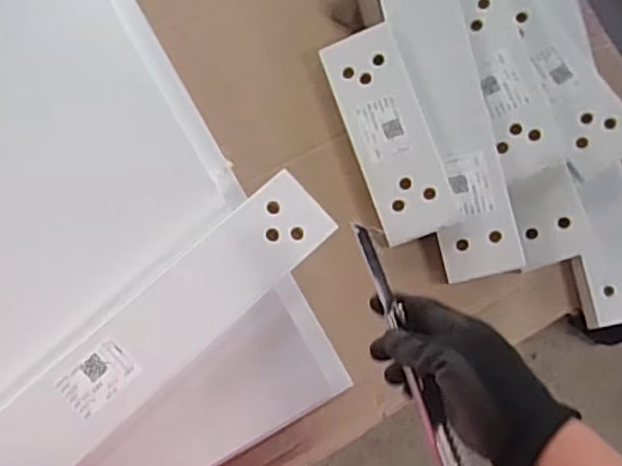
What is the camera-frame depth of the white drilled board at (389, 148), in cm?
62.7
